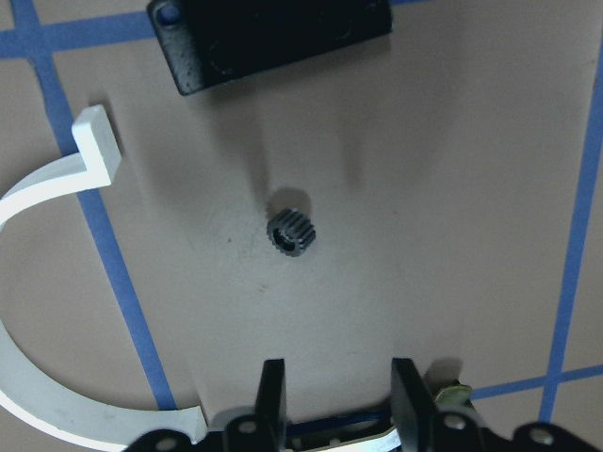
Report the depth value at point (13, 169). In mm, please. 186
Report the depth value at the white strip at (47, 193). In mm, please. 167
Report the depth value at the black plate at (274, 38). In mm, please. 168
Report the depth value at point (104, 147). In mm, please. 170
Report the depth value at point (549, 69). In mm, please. 198
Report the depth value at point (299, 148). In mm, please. 198
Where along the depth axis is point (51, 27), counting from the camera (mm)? 166
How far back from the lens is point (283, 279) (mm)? 227
